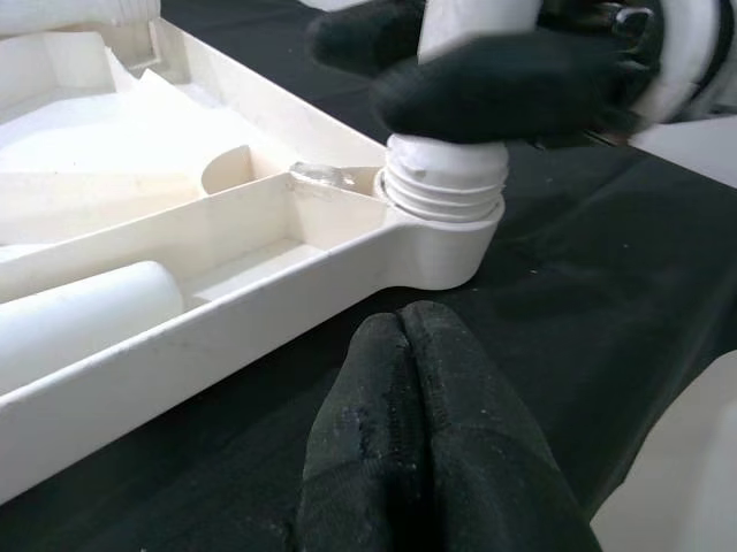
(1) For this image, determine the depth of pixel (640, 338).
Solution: I'd say 0.207 metres.
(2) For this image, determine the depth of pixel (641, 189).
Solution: I'd say 0.314 metres.
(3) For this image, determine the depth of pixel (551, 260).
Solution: I'd say 0.241 metres.
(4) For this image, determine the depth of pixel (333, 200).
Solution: I'd say 0.202 metres.
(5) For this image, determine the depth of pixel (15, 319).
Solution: I'd say 0.133 metres.
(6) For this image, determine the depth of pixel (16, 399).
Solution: I'd say 0.107 metres.
